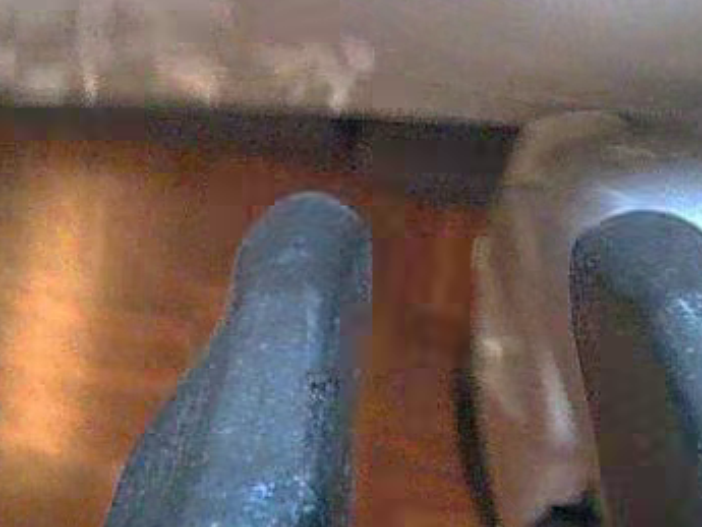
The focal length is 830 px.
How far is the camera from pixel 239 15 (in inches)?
6.73

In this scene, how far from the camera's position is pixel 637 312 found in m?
0.076

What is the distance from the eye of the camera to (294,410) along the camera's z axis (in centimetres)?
6.3

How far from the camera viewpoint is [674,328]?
0.233 feet

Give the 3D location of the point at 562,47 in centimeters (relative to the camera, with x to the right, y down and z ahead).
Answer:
(4.4, -4.6, 16.9)

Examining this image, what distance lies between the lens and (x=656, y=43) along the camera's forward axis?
0.534 ft

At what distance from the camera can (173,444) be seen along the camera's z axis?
0.062m

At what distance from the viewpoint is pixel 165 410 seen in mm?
67

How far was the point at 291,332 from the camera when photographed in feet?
0.228

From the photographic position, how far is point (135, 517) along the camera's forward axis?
59 millimetres

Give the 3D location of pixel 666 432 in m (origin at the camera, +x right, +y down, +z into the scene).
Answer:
(0.026, 0.014, 0.068)
